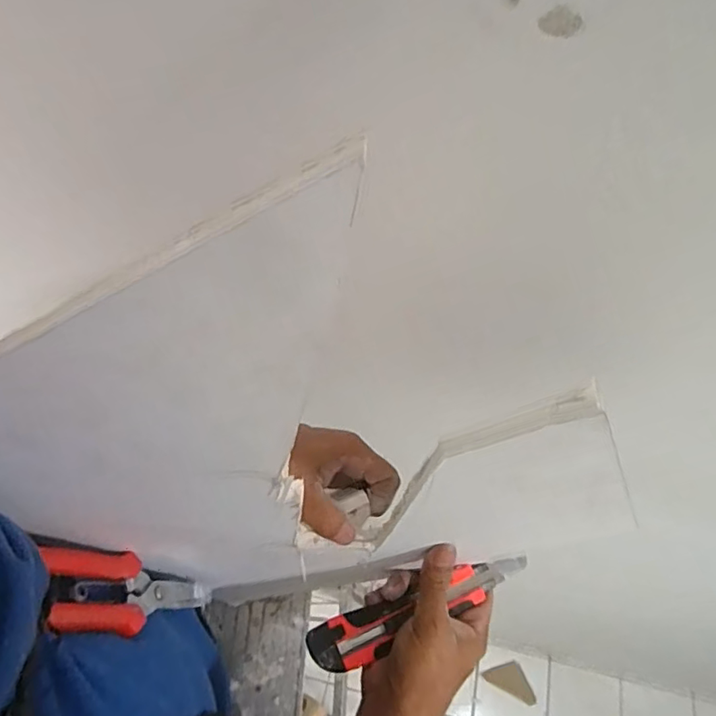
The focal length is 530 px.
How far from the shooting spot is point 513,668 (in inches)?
84.07

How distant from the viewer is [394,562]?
1.395 feet

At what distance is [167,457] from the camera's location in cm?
27.0

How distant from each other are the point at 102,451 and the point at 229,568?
0.215m

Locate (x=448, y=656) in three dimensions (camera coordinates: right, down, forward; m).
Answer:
(0.063, 0.206, 0.366)

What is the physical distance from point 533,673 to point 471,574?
2078 mm

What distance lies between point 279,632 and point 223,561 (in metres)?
0.145

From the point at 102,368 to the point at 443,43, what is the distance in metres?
0.218

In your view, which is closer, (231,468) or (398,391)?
(231,468)

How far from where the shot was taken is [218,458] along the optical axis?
0.274 m

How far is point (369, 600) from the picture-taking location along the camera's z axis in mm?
420

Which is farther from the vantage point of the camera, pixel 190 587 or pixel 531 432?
pixel 190 587

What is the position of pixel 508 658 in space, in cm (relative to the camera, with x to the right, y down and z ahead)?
(60.7, 121.1, 214.1)

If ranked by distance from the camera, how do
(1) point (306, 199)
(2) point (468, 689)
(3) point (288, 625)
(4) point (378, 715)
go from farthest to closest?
(2) point (468, 689), (3) point (288, 625), (4) point (378, 715), (1) point (306, 199)

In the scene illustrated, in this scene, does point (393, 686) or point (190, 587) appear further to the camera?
point (190, 587)

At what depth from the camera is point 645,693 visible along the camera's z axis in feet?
6.587

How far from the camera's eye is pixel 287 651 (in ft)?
1.659

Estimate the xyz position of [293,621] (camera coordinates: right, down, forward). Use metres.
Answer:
(-0.063, 0.257, 0.518)

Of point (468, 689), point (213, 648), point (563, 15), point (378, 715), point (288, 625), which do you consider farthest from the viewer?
point (468, 689)

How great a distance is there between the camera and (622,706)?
197.3cm

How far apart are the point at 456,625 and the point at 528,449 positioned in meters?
0.199

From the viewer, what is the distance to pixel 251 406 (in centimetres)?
23.2

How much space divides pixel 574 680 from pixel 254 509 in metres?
2.266
